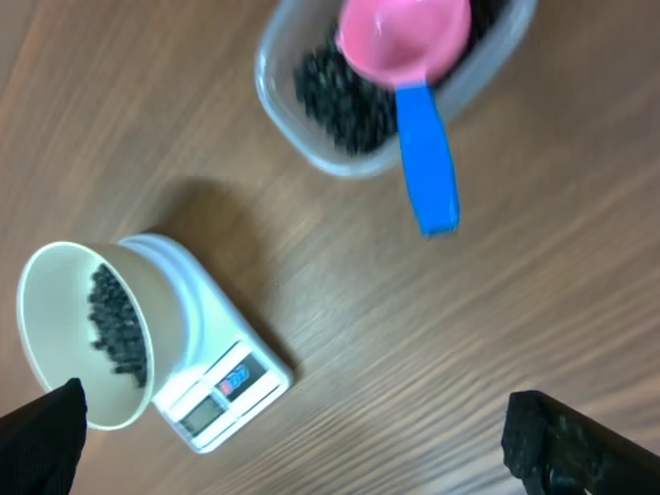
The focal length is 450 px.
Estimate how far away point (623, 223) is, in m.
0.28
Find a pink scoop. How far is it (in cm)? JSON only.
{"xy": [403, 36], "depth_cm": 25.6}
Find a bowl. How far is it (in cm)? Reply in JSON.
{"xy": [57, 329], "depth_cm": 43.3}
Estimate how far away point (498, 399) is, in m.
0.33
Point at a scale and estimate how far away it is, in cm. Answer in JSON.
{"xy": [231, 377], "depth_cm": 41.9}
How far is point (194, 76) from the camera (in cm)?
39.7
